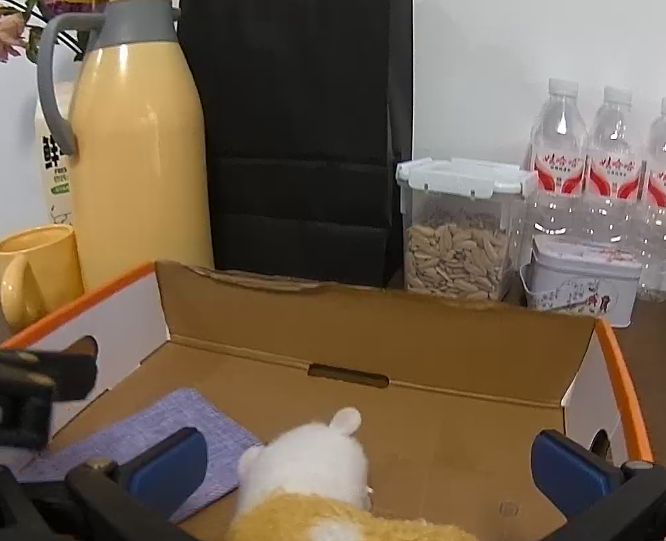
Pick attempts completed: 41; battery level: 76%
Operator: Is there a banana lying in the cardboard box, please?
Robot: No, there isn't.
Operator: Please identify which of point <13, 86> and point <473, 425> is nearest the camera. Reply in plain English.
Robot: Comparing point <13, 86> with point <473, 425>, the nearer to the camera is point <473, 425>.
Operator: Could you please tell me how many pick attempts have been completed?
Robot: 41 pick attempts have been completed.
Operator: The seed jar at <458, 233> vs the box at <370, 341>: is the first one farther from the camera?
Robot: Yes.
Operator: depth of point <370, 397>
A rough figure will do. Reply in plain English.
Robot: The estimated depth of point <370, 397> from the camera is 32 centimeters.
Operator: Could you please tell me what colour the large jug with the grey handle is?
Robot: Pale yellow
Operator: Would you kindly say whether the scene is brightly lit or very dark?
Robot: Fairly brightly lit
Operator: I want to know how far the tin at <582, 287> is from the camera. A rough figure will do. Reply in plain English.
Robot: The tin at <582, 287> appears at a camera distance of 41 centimeters.
